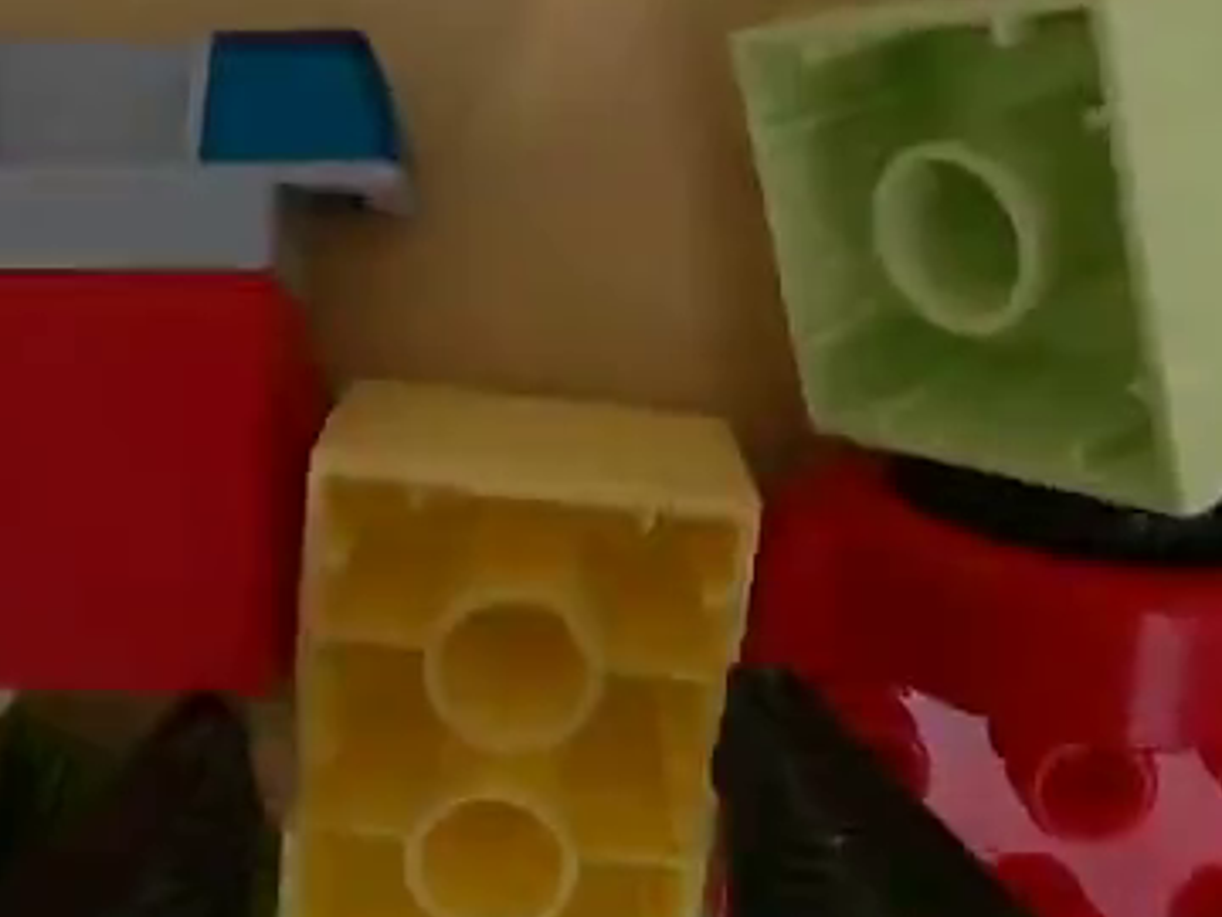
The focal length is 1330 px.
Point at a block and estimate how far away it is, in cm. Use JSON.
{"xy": [527, 568], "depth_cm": 9.0}
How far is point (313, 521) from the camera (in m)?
0.09
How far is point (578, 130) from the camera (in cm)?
11.2
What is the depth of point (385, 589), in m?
0.09
